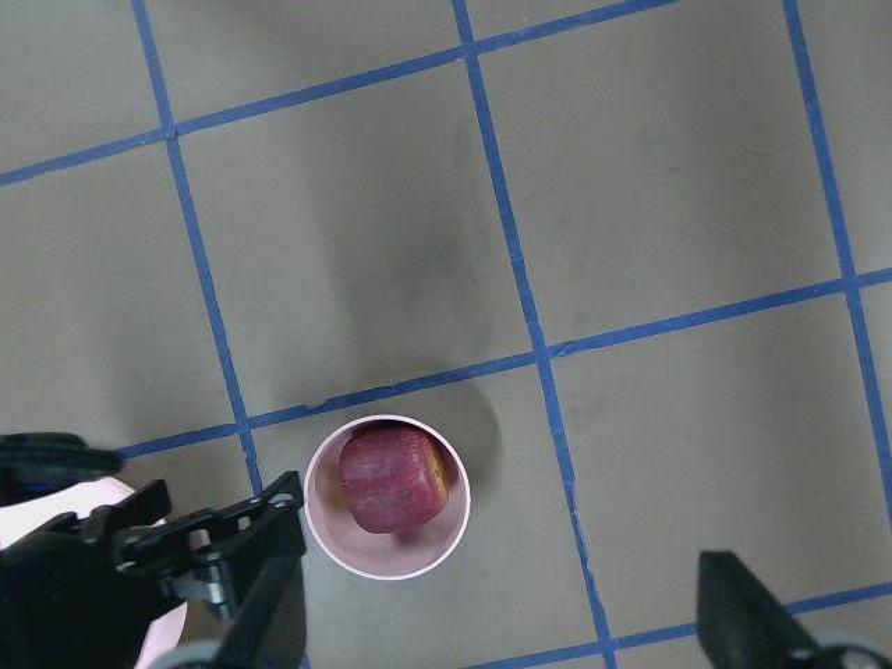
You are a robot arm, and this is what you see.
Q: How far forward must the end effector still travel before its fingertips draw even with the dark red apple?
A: 27.3 cm
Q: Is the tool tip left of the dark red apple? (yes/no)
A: no
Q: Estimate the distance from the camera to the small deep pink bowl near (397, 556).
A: 47.8 cm
